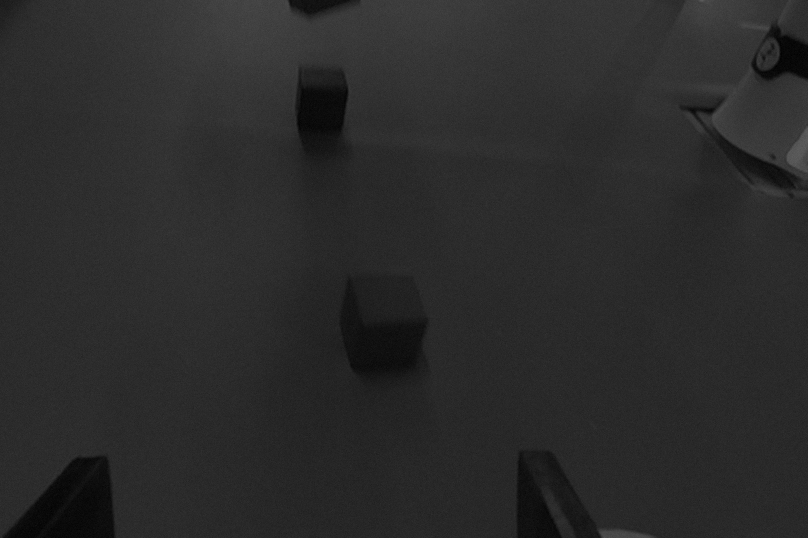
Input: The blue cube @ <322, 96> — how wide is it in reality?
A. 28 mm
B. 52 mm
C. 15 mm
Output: B
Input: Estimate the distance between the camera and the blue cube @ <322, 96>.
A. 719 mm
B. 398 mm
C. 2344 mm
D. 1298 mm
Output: A
